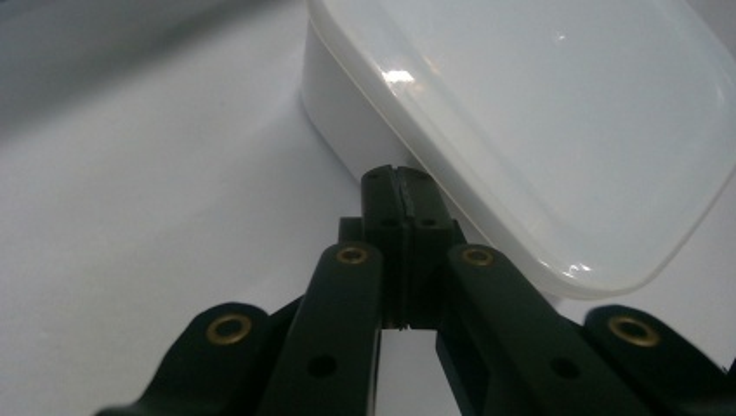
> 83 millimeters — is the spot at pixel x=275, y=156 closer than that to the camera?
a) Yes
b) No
b
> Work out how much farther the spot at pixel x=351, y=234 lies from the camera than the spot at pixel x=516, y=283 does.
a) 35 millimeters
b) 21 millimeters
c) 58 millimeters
b
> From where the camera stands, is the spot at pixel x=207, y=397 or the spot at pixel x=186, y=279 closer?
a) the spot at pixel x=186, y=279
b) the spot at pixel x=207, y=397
b
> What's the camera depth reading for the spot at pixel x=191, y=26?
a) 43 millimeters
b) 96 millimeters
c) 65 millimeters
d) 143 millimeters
d
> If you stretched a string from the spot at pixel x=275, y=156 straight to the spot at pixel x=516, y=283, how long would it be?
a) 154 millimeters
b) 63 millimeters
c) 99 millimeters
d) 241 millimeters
c
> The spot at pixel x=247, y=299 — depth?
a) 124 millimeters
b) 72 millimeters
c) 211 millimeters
a
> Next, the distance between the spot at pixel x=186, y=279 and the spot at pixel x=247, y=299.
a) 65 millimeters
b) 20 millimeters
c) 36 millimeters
b
